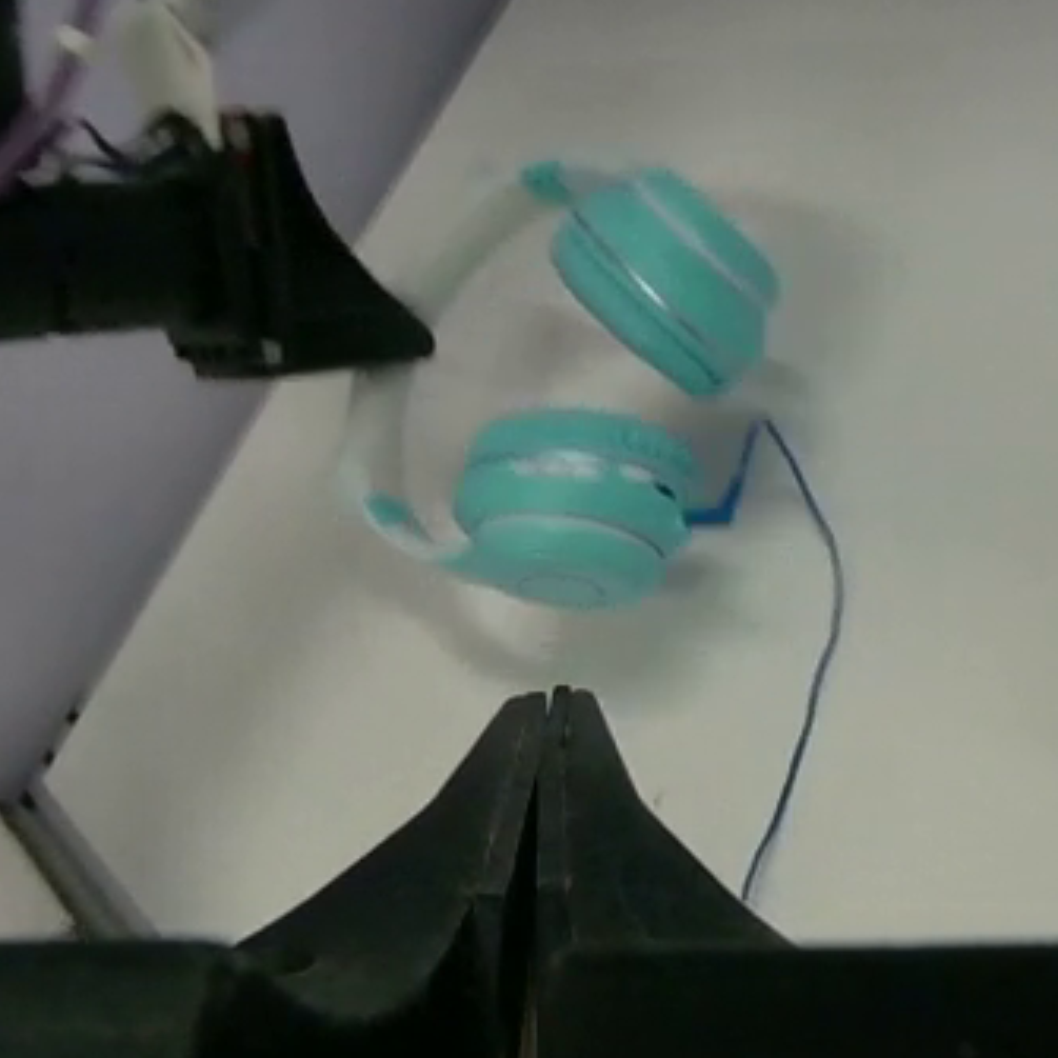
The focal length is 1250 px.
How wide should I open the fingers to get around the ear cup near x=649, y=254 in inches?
About 3.2 inches, judging by the image.
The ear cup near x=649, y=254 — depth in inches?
16.2 inches from the camera.
